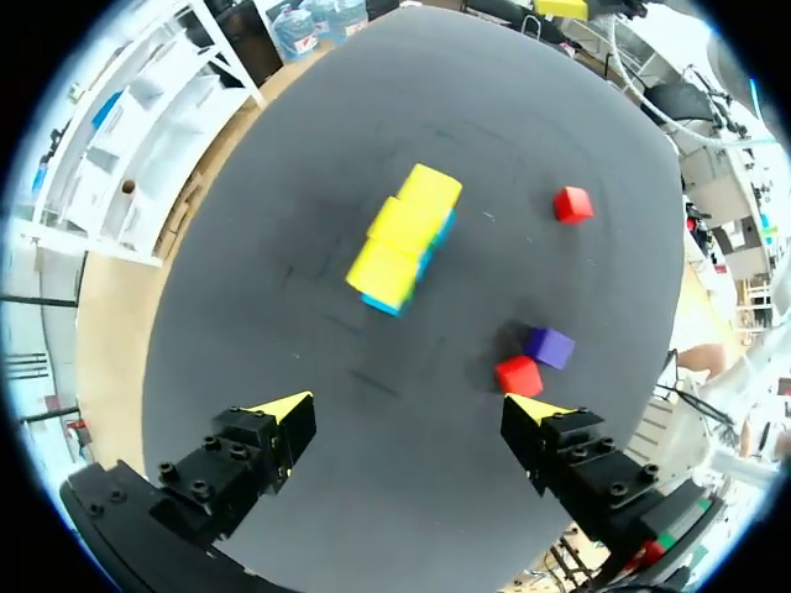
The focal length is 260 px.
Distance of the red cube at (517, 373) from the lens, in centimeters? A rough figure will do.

20

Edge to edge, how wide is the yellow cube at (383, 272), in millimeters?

36

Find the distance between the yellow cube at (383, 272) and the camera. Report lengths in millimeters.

149

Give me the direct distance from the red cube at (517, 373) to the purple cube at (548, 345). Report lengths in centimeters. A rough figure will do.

4

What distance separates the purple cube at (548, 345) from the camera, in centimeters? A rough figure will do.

21

